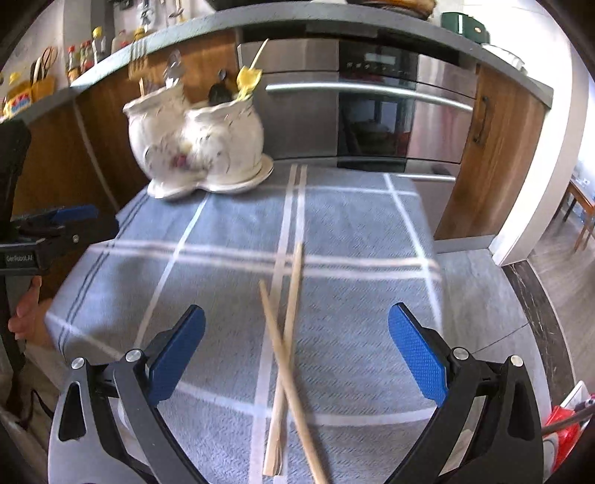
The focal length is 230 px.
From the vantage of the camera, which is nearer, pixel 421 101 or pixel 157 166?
pixel 157 166

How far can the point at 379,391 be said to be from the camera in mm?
120

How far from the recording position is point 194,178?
268 mm

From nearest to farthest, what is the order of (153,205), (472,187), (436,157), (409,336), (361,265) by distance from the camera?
(409,336) < (361,265) < (153,205) < (436,157) < (472,187)

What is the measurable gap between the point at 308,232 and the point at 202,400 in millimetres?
177

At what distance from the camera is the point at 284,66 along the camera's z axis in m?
0.36

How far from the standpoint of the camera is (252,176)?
265 mm

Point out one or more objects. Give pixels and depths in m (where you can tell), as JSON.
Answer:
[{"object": "grey countertop", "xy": [260, 16]}, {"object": "stainless oven", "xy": [372, 111], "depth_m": 0.438}]

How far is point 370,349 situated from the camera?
142 mm

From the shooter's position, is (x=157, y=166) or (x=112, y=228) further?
(x=157, y=166)

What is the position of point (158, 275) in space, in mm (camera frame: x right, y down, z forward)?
(-135, 31, 198)

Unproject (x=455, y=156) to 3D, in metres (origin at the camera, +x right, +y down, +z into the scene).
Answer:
(0.464, -0.253, 0.505)

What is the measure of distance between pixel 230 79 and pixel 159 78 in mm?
169

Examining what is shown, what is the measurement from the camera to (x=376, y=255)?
202 millimetres

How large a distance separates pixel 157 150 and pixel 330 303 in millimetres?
246

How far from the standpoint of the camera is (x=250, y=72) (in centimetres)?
20.4

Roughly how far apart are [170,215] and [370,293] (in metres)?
0.25

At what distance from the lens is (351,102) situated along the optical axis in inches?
16.67
